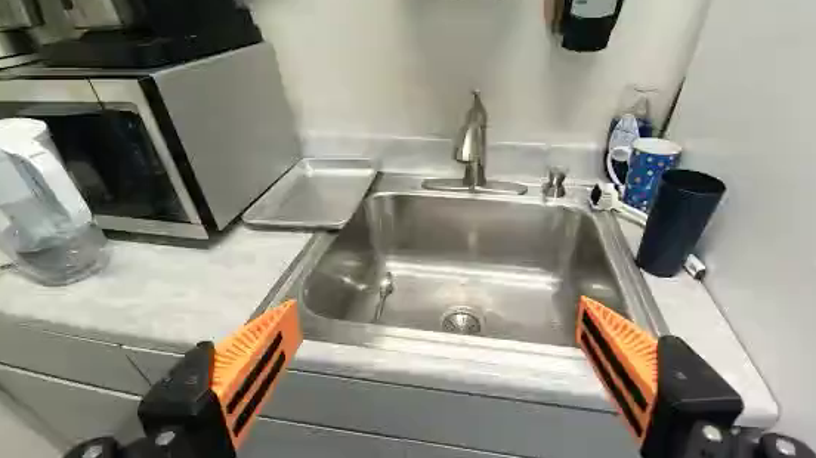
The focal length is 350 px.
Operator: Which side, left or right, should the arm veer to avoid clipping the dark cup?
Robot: left
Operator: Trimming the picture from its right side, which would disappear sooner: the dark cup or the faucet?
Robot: the dark cup
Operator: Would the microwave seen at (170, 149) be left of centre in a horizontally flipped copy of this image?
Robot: no
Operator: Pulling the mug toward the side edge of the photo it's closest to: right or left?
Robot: right
